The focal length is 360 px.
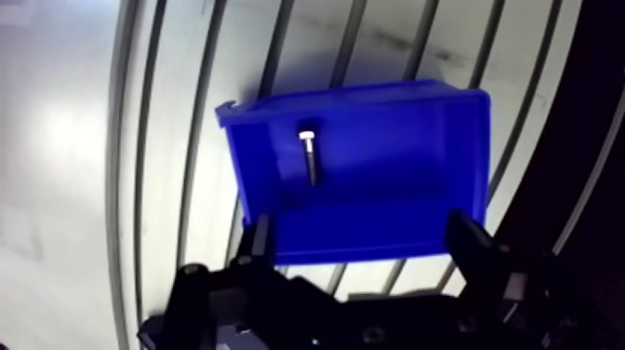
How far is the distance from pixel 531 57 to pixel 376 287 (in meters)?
0.244

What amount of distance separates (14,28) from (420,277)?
1.546ft

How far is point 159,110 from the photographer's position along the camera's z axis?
277 mm

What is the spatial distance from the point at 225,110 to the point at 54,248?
0.298m

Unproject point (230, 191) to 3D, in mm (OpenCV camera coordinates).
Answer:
(-58, 11, 298)

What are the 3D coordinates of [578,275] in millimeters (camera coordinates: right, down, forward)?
(1194, 411, 1135)

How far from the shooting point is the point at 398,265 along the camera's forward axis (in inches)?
12.40

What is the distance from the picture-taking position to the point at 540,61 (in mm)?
227

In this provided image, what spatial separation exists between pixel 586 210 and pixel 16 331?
6.191 feet

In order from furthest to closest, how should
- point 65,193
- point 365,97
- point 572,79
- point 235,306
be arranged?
point 572,79
point 65,193
point 365,97
point 235,306

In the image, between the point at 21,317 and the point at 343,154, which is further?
the point at 21,317

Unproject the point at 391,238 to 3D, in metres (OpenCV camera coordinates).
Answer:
(0.061, 0.040, 0.231)

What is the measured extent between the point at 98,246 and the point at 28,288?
0.685ft

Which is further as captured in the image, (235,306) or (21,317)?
(21,317)

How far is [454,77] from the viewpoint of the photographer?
0.784ft

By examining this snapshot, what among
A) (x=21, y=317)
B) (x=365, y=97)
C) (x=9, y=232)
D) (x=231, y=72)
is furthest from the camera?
(x=21, y=317)

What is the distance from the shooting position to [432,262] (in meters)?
0.303

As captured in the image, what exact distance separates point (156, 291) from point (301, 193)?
208 mm

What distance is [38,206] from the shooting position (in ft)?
1.065

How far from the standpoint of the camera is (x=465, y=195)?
219 millimetres

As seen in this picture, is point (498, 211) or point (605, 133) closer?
point (498, 211)

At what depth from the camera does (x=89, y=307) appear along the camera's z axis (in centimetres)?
37.6

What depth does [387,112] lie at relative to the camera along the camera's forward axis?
0.254m
